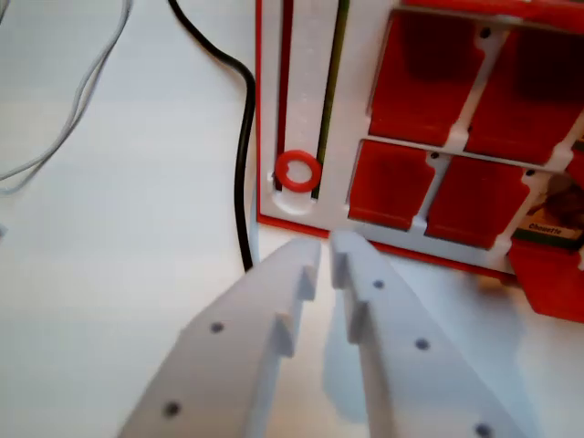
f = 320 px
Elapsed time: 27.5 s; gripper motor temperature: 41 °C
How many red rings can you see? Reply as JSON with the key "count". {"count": 1}
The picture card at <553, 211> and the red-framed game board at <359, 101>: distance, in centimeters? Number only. 8.4
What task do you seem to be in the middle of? I seem to be reaching with an open gripper towards a red and white game board, perhaps to handle its red ring or flaps.
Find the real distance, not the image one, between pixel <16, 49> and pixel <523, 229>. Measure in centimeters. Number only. 29.9
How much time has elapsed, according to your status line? The elapsed time is 27.5 s.
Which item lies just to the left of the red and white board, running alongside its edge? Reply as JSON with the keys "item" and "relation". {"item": "black cable", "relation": "left of the board"}
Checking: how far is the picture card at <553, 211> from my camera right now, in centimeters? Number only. 11.7
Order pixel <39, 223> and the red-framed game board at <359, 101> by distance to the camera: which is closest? red-framed game board at <359, 101>
